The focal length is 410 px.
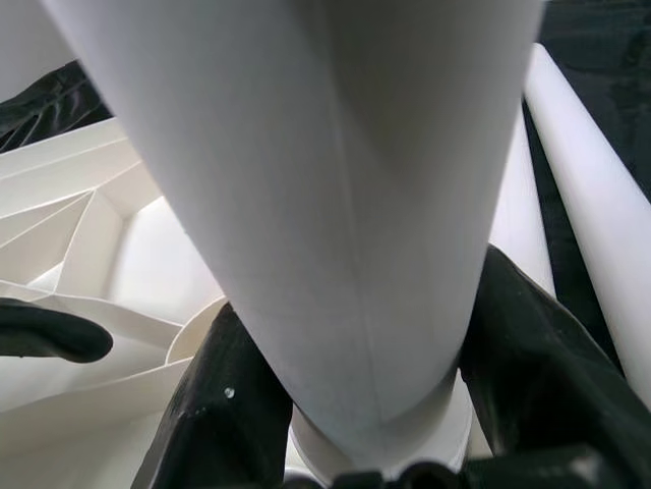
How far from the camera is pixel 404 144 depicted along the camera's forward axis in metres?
0.045

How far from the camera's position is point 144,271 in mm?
245

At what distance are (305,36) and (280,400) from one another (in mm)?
53

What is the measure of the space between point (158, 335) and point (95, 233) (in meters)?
0.106

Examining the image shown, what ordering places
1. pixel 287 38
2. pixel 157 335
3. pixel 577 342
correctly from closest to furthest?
pixel 287 38 → pixel 577 342 → pixel 157 335

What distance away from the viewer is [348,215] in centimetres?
4.9

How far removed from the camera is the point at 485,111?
1.87 inches

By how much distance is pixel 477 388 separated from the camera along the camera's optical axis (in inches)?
2.66

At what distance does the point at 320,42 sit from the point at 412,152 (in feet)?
0.052

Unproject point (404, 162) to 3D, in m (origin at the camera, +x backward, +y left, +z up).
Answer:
(-0.047, -0.009, 0.009)

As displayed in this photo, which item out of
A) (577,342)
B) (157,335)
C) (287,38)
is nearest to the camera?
(287,38)

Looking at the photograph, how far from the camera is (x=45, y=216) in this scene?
285 mm

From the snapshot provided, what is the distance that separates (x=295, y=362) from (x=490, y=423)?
3.4cm

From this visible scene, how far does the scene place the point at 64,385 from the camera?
0.624ft

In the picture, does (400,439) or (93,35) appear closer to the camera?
(93,35)

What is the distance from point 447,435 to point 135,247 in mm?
234

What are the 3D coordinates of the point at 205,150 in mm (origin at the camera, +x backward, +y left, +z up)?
(-46, 13, 10)

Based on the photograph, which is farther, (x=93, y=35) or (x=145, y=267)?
(x=145, y=267)

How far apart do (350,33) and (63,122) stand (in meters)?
0.498

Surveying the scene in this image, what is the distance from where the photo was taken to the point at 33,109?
1.560 ft

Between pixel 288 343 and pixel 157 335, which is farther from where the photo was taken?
pixel 157 335

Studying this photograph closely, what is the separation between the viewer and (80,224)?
0.879ft

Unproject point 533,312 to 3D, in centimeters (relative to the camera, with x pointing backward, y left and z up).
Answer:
(-6.3, -3.2, -1.1)
